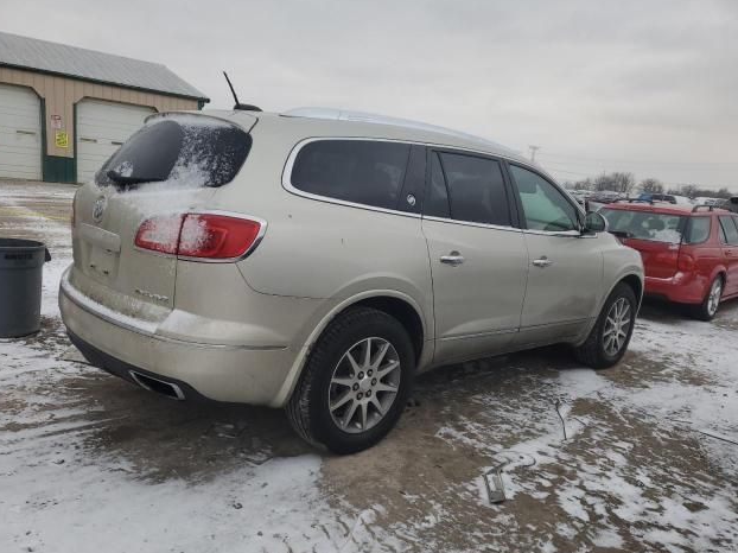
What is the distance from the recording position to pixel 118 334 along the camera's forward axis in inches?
108

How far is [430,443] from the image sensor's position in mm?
3421

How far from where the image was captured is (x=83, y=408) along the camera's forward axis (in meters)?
3.48

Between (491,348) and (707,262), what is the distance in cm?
512

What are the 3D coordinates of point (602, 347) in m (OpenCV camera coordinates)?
(2.03, 0.61, 5.03)

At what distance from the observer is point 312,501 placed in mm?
2720

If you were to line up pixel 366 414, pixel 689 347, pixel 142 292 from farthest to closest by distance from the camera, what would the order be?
pixel 689 347 → pixel 366 414 → pixel 142 292

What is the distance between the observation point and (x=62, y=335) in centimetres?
476

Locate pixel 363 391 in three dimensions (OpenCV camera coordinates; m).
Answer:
(-0.03, 0.62, 3.13)

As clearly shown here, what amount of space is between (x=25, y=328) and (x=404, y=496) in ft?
11.4

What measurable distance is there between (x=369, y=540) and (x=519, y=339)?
2.11 meters

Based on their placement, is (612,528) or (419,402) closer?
(612,528)

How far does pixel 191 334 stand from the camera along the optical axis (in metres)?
2.55

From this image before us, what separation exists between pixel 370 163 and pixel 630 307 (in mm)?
3295

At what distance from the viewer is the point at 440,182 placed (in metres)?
3.53

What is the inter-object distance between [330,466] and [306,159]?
1.60 metres

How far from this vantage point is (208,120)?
2.98m

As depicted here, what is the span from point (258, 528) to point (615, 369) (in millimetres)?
3893

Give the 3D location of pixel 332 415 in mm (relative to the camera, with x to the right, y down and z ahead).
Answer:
(-189, 727, 3015)

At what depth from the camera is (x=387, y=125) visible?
3414mm

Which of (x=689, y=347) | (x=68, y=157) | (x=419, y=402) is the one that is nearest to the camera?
(x=419, y=402)

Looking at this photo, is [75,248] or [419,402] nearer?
[75,248]

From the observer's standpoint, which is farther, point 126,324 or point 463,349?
point 463,349
